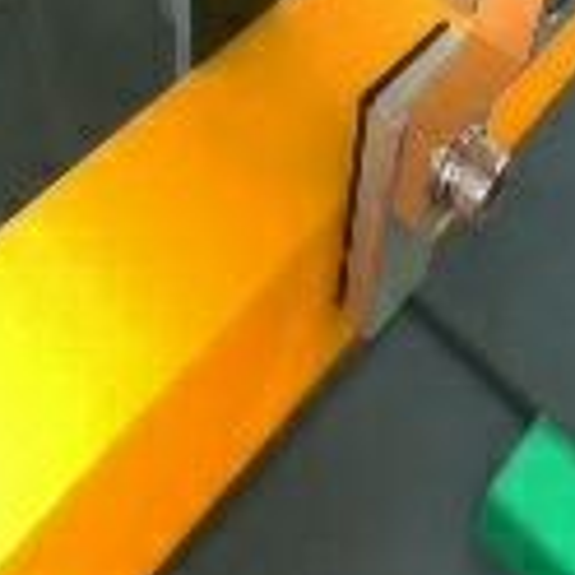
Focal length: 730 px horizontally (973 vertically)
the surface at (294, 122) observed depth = 14.4 cm
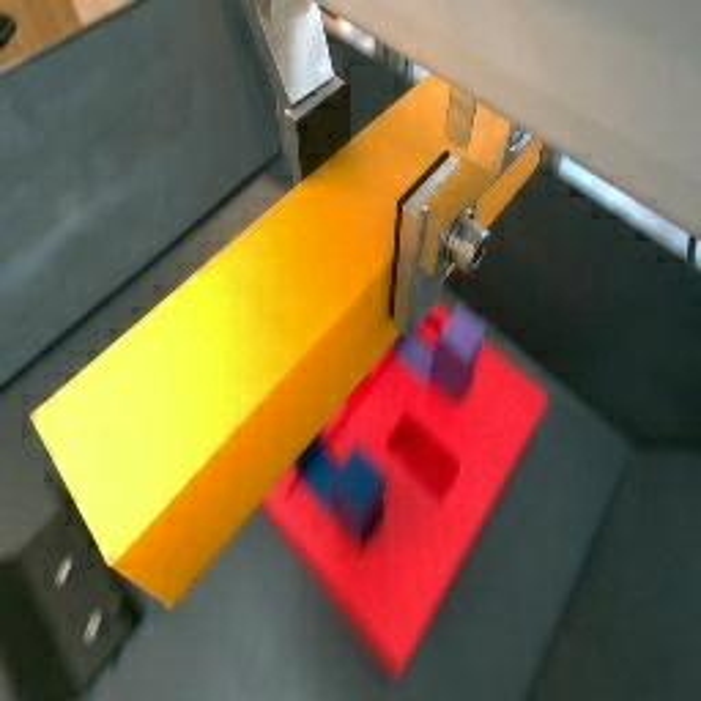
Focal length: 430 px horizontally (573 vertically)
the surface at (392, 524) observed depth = 35.2 cm
